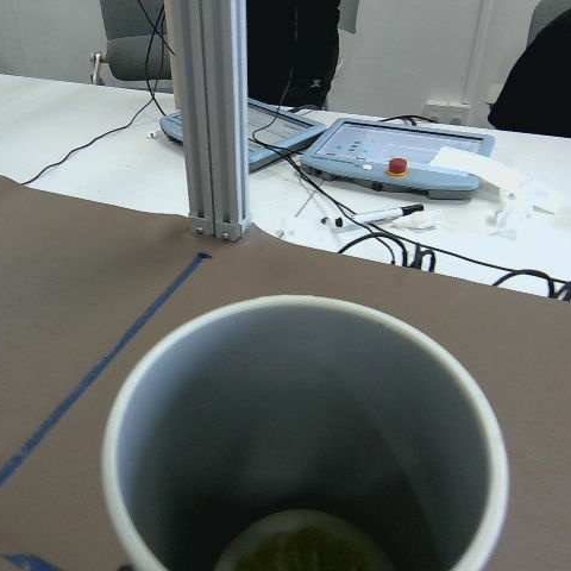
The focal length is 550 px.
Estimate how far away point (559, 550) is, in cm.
33.1
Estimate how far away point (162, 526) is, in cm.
13.2
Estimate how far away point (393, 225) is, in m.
0.815
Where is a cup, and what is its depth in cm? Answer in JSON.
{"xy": [280, 403], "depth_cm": 14.1}
